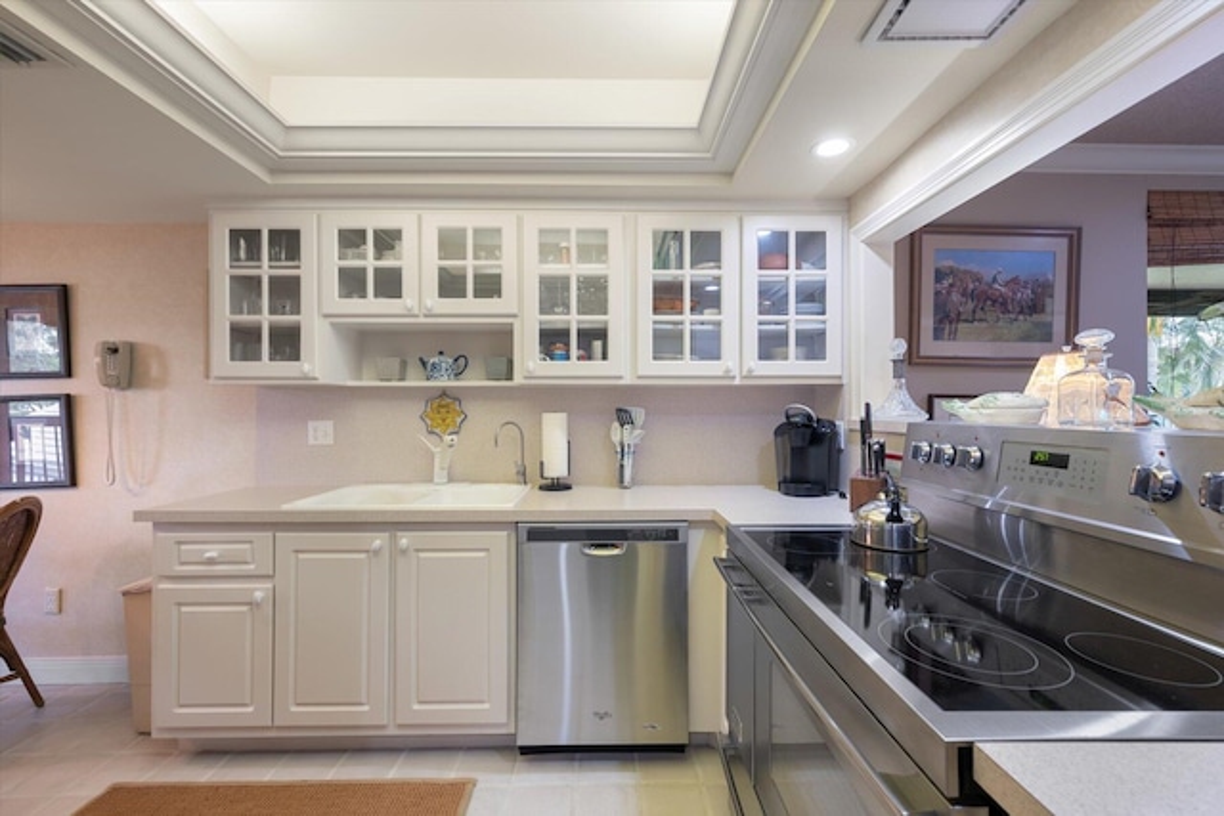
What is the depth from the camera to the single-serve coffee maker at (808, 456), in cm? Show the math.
Edges: (804, 405), (804, 497)
True size parallel to the image plane ≈ 38.4 cm
Apparent size = 497 - 405 = 92 px
Focal length ≈ 530 px
Distance from the camera = focal length × true size / apparent size = 530 × 38.4 / 92 = 221.2 cm
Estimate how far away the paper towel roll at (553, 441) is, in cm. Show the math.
Edges: (555, 412), (555, 479)
True size parallel to the image plane ≈ 29.6 cm
Apparent size = 479 - 412 = 67 px
Distance from the camera = focal length × true size / apparent size = 530 × 29.6 / 67 = 234.1 cm
